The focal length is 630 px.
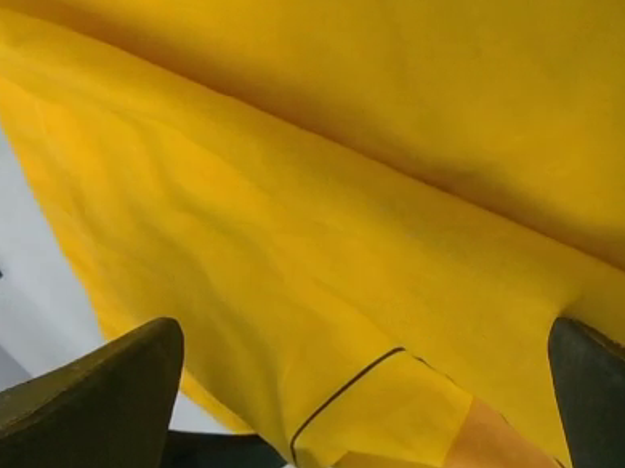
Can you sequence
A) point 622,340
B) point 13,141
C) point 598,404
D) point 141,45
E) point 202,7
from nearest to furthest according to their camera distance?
point 598,404, point 622,340, point 202,7, point 141,45, point 13,141

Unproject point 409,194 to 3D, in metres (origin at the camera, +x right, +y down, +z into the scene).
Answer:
(0.026, -0.010, 0.165)

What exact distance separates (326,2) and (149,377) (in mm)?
95

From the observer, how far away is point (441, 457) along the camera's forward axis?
9.53 inches

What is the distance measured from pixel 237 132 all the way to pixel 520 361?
0.333ft

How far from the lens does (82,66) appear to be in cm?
20.3

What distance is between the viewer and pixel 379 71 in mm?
155

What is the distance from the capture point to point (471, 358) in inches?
7.06

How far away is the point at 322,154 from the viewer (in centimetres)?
17.4

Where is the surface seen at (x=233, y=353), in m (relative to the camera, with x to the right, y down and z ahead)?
(-0.037, 0.056, 0.300)

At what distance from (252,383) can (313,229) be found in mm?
130

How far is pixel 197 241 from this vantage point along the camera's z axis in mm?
262

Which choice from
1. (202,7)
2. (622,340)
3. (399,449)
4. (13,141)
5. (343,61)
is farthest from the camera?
(13,141)

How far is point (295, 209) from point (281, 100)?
3.2 cm

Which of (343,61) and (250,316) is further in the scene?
(250,316)

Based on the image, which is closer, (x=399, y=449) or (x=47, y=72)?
(x=47, y=72)

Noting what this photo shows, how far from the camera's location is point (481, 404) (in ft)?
0.713

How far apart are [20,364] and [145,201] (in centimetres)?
72.8

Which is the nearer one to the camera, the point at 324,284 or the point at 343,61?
the point at 343,61

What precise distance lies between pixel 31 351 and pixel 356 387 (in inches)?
22.89

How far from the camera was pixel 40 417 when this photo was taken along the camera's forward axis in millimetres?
91

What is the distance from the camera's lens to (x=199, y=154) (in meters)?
0.218

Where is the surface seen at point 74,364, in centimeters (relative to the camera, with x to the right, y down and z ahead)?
(-4.1, 2.3, 11.4)
